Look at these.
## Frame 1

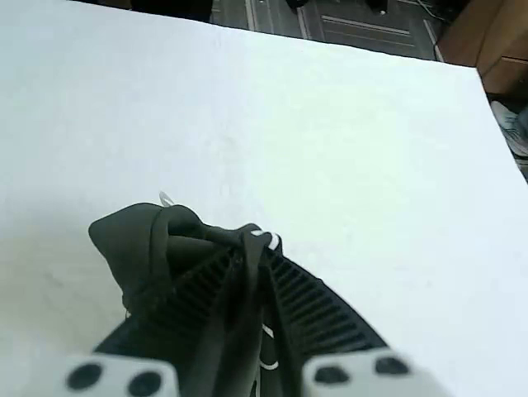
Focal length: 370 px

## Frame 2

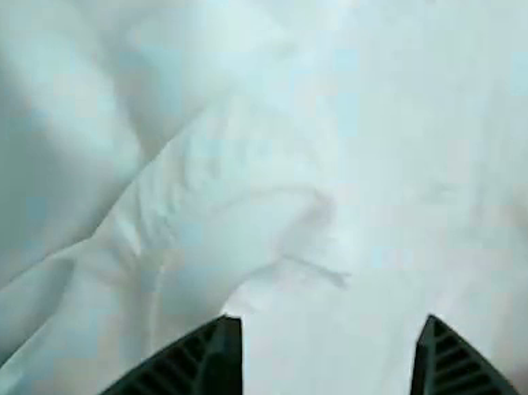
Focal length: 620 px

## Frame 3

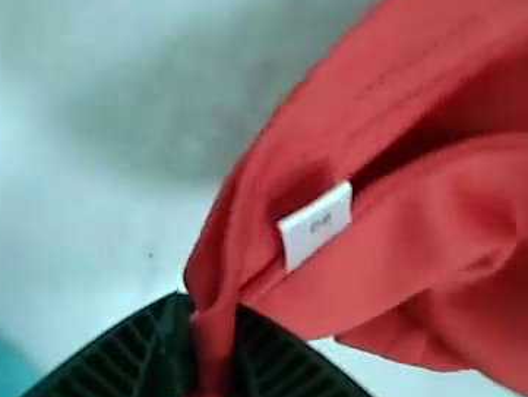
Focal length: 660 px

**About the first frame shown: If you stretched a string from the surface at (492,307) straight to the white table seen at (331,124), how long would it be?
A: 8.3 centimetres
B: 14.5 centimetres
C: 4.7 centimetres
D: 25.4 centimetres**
D

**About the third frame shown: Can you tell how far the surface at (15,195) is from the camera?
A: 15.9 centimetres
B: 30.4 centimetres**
A

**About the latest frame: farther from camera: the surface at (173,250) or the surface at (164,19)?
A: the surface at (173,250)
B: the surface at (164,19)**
A

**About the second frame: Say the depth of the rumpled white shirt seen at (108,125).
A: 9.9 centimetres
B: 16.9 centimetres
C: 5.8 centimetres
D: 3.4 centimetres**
B

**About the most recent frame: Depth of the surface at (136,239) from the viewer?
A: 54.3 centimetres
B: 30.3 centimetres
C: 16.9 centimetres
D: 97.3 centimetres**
C

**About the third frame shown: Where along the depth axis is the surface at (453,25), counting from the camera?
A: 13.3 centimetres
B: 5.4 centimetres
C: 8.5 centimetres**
A

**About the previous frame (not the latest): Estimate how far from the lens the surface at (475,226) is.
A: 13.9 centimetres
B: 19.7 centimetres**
B

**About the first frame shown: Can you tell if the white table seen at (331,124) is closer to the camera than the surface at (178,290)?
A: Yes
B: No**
B

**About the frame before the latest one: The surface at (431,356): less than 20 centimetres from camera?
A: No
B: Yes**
B

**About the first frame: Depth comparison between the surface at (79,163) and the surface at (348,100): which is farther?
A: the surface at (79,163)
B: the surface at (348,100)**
B

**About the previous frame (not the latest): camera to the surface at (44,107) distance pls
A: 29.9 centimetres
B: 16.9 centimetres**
B

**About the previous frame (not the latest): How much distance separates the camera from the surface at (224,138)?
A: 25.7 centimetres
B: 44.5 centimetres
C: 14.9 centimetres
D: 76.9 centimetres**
C

